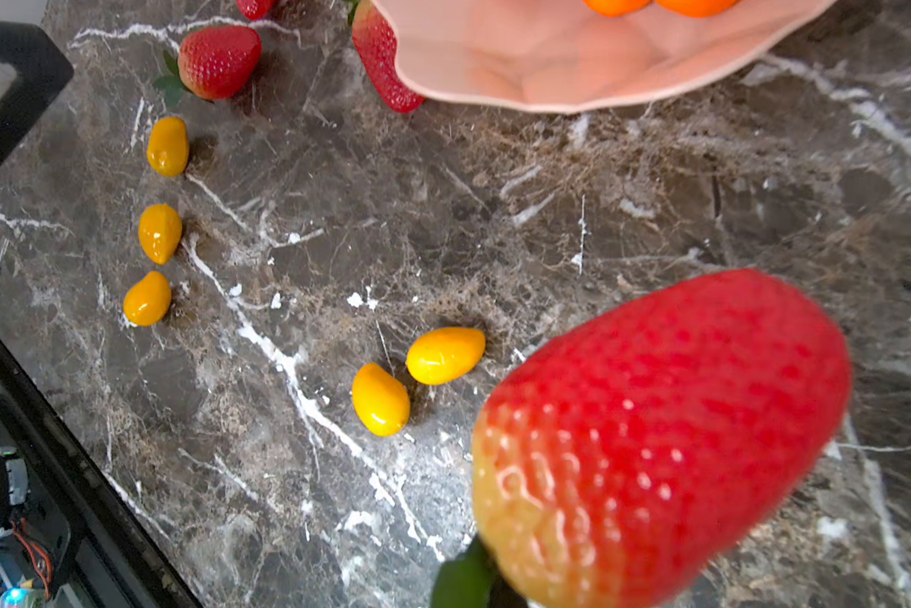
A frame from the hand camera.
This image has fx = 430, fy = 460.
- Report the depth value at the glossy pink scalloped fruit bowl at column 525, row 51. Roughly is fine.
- approx. 8 inches
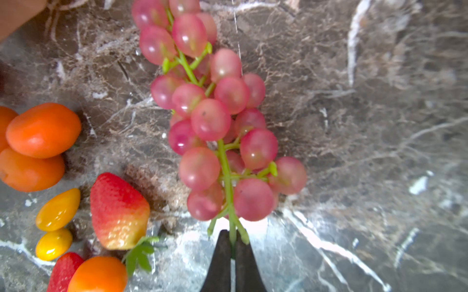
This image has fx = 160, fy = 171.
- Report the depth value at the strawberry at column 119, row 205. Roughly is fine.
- approx. 5 inches
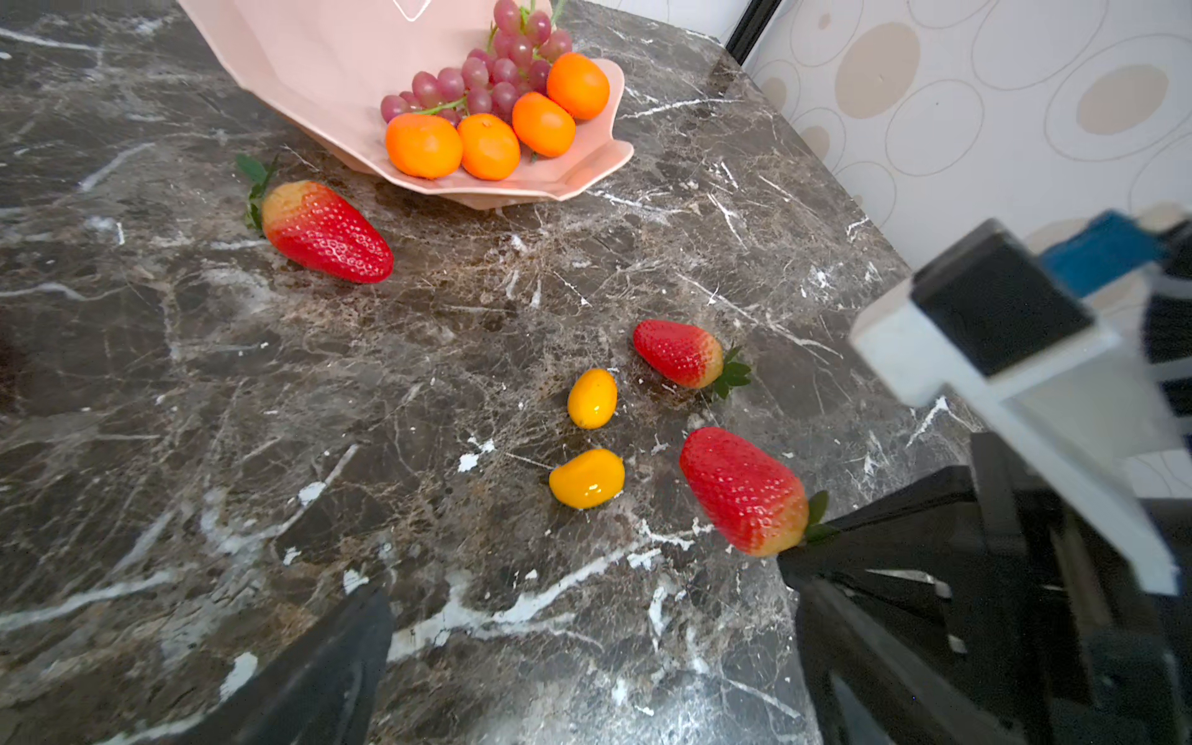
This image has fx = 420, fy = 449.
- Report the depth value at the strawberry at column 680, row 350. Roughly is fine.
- approx. 10 inches
